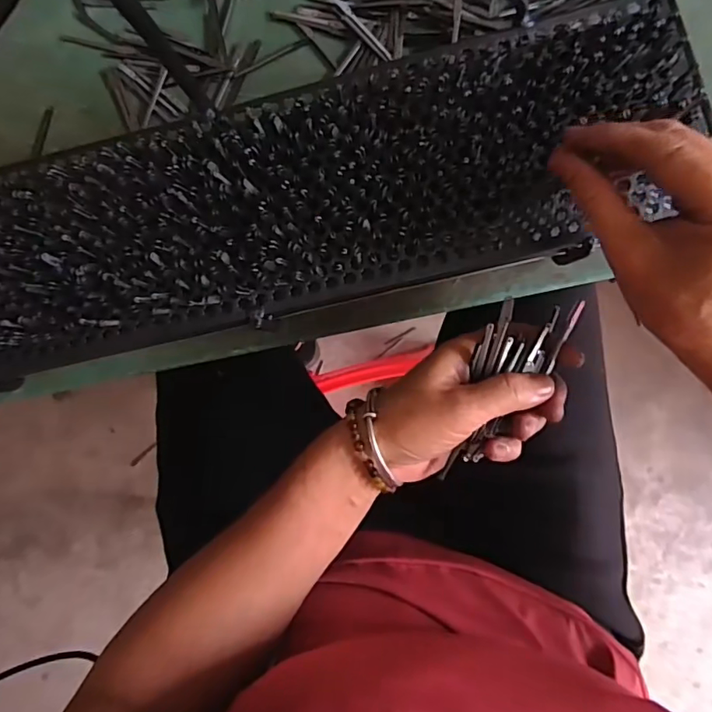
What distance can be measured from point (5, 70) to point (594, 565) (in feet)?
2.07

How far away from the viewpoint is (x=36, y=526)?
1.09m

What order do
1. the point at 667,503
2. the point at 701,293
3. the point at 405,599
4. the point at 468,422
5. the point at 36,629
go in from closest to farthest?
the point at 701,293 < the point at 468,422 < the point at 405,599 < the point at 667,503 < the point at 36,629

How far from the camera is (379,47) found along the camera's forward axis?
0.36 metres

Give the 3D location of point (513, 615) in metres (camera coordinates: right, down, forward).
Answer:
(0.099, 0.160, 0.344)

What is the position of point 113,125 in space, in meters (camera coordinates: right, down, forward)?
(-0.200, -0.192, 0.382)

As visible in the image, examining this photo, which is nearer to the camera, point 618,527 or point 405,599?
point 405,599

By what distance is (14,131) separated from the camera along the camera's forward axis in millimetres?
398

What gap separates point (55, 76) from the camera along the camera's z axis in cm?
39.8

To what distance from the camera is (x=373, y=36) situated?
359mm

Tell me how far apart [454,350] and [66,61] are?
1.347 feet

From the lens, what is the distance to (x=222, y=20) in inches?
14.67

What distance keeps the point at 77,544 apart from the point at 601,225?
1160mm

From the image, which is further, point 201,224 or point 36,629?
point 36,629

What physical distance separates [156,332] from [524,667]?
0.916 ft

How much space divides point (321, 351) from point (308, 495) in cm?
69.6

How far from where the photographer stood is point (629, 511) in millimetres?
1012

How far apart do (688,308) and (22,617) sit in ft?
4.27

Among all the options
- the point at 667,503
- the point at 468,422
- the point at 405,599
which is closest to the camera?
the point at 468,422

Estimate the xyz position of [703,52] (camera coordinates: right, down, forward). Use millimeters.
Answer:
(257, -228, 354)

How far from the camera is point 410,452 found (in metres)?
0.29

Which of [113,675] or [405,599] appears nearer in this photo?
[113,675]

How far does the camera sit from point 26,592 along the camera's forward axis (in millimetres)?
1066
